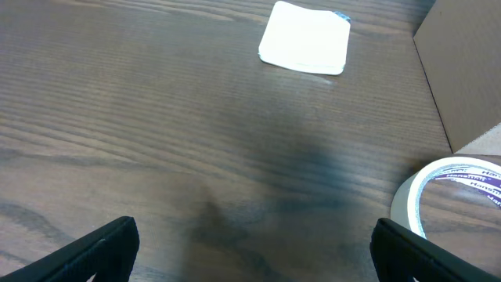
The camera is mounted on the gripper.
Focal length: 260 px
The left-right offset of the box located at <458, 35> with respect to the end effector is one hundred fifty-eight millimetres to the right.
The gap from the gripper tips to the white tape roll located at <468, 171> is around one hundred sixty-five millimetres.
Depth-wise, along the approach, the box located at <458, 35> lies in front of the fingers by one hundred thirty-eight millimetres.
